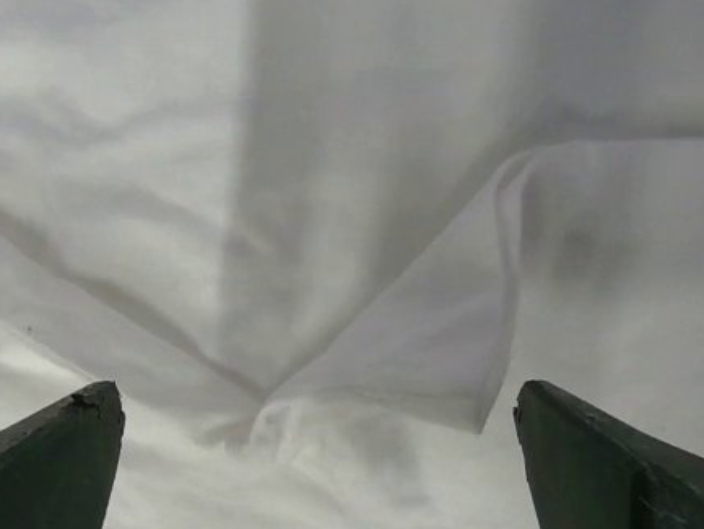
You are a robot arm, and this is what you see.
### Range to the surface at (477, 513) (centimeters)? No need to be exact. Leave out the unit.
19

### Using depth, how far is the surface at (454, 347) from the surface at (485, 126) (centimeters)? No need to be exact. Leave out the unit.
6

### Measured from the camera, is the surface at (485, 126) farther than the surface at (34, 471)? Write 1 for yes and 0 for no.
1

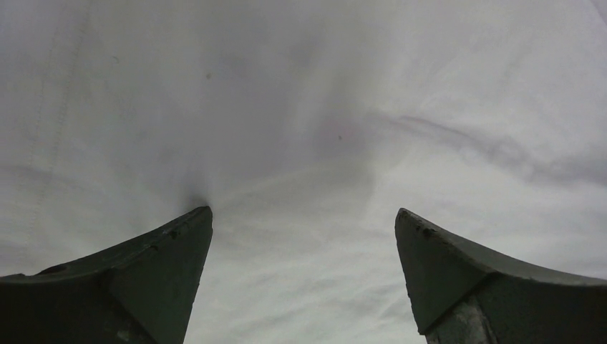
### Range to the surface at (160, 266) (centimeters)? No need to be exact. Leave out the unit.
10

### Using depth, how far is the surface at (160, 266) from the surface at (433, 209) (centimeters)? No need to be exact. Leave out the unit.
16

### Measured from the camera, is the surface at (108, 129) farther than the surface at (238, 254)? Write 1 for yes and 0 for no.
0

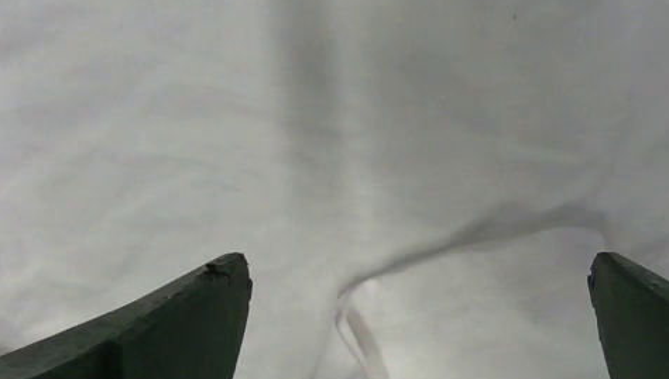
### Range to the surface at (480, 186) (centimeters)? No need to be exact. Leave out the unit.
22

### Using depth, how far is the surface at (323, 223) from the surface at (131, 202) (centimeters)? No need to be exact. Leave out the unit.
8

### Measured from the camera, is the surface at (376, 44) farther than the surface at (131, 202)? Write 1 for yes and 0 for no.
0

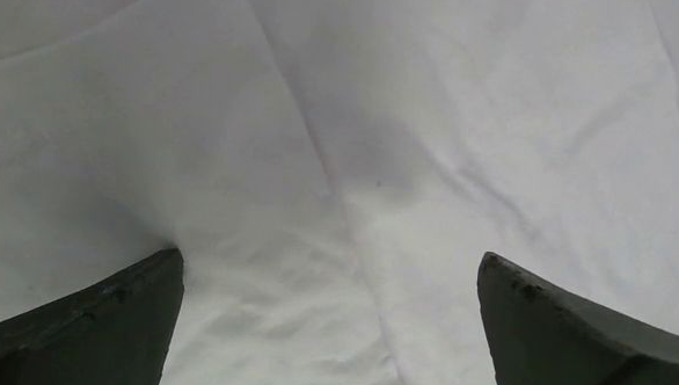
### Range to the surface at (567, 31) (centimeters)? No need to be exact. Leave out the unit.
18

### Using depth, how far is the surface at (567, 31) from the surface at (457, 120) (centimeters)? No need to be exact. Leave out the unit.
5

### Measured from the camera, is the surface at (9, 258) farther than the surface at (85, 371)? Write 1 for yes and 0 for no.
1

